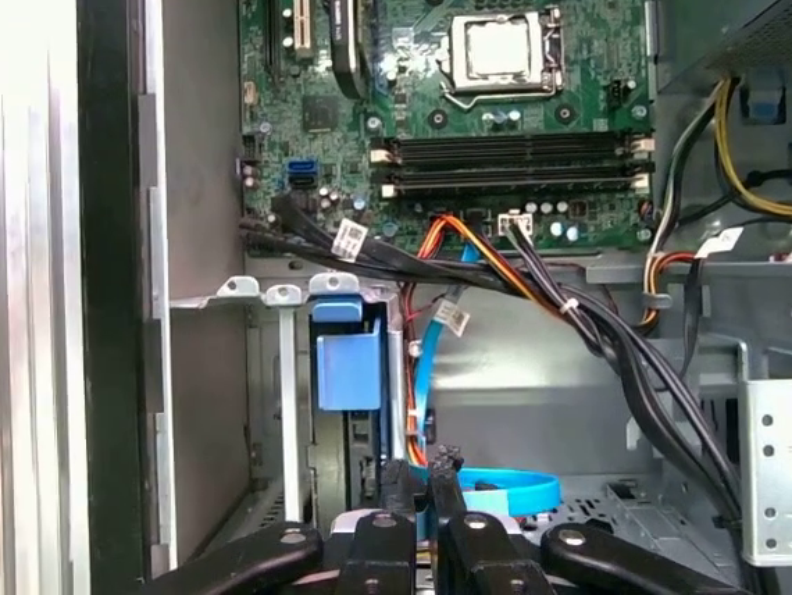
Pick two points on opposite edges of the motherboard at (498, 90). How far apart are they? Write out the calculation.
Actual size ≈ 24.2 cm
Edges: (243, 90), (649, 90)
Size in the image = 649 - 243 = 406 px
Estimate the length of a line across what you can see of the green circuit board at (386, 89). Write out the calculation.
Actual size ≈ 24.1 cm
Edges: (245, 89), (648, 89)
Size in the image = 648 - 245 = 403 px
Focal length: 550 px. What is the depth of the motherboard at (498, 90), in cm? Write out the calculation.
Depth = focal length × actual size / size in the image = 550 × 24.2 / 406 = 32.8 cm
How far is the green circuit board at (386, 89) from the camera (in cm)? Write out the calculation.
Depth = focal length × actual size / size in the image = 550 × 24.1 / 403 = 32.9 cm
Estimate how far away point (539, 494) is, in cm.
18.8
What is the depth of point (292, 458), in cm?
19.4
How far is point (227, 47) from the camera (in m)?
0.316
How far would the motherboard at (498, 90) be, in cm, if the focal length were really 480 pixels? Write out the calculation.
Depth = focal length × actual size / size in the image = 480 × 24.2 / 406 = 28.6 cm
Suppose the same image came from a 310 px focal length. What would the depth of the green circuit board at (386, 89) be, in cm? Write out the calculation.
Depth = focal length × actual size / size in the image = 310 × 24.1 / 403 = 18.5 cm
